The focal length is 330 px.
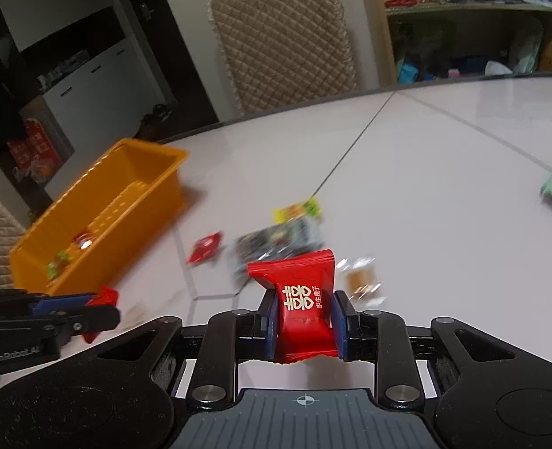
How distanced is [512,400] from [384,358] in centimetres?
3.2

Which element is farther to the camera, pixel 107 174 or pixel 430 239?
pixel 107 174

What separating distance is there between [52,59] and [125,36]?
864mm

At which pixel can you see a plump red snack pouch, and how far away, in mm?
(302, 307), 128 mm

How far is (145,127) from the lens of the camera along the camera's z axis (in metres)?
2.64

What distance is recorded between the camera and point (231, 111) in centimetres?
144.1

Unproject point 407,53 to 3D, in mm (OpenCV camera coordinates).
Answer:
(460, -616, 1000)

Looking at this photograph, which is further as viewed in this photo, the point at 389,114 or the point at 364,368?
the point at 389,114

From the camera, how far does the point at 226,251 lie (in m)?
0.34

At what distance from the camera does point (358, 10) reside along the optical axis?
3.326 ft

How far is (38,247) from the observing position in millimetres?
415

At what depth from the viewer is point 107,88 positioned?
2279 millimetres

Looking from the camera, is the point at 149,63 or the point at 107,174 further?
the point at 149,63

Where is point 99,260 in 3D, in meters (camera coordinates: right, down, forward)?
(-0.197, 0.040, 0.328)

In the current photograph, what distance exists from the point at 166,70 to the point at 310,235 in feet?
10.38

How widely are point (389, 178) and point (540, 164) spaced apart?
179 millimetres

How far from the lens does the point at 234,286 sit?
0.30m

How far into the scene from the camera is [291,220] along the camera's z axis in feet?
1.01
